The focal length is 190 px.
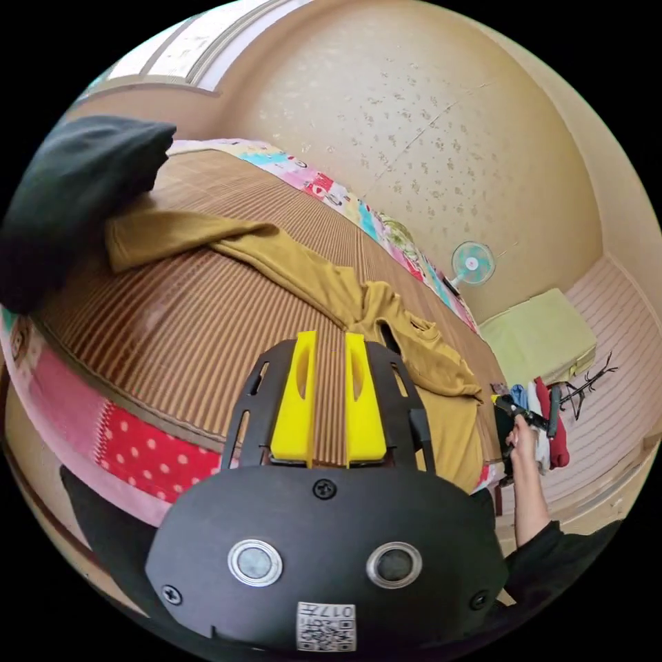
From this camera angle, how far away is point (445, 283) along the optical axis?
1287 millimetres

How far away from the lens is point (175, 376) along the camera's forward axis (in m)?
0.13

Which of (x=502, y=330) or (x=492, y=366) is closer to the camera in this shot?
(x=492, y=366)

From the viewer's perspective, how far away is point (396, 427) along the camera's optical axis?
69 mm

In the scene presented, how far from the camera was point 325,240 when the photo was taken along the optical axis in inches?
17.19

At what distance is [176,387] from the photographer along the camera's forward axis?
0.12 metres

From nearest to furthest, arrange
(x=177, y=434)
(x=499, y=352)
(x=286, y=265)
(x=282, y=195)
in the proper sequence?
(x=177, y=434) < (x=286, y=265) < (x=282, y=195) < (x=499, y=352)

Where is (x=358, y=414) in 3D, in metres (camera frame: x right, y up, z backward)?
(0.009, -0.031, -0.074)

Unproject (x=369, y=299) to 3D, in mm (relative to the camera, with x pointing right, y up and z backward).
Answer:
(63, 68, -349)

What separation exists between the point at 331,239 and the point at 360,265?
101 millimetres

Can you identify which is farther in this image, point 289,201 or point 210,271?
point 289,201

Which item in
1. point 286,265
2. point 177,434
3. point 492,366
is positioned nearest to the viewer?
point 177,434

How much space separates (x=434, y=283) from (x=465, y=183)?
83.1cm

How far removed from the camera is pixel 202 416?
12.6cm

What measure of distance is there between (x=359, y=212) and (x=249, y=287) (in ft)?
3.14

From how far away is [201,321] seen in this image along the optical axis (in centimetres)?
16.6

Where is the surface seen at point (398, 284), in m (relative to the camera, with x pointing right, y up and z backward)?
(0.207, 0.169, -0.595)

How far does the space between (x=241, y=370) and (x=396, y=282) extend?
558 millimetres

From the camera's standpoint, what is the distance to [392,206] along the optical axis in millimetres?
1135

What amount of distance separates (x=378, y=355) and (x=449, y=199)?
61.41 inches

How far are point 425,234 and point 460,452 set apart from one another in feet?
4.77

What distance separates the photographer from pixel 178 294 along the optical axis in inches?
6.39

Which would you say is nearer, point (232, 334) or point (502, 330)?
point (232, 334)
